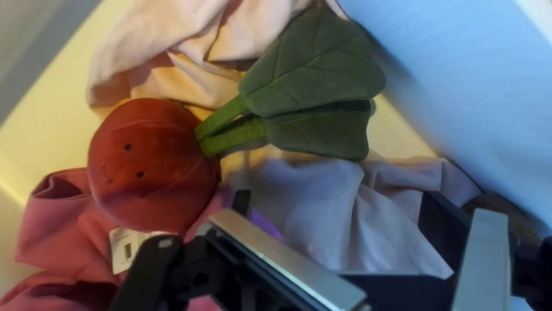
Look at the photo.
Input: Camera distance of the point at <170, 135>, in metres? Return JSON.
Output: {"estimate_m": 0.169}
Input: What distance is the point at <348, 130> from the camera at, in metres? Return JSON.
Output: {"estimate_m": 0.198}
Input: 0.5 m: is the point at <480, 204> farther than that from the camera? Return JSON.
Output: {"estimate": false}
